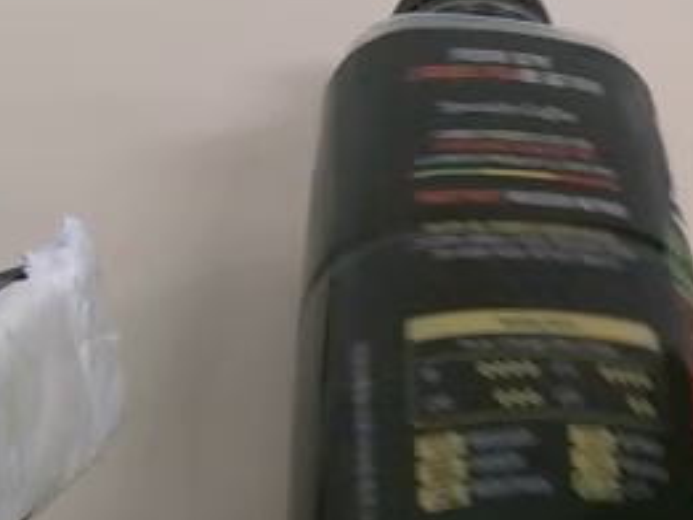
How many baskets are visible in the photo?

None are visible.

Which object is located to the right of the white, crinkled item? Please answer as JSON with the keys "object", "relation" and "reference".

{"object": "dark bottle", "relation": "to the right of", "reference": "white, crinkled item"}

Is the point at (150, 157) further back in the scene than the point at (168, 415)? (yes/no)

Yes

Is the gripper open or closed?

It cannot be determined from this photo whether the gripper is open or closed.

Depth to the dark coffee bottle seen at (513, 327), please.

5.0 in

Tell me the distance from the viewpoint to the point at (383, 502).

4.6 in

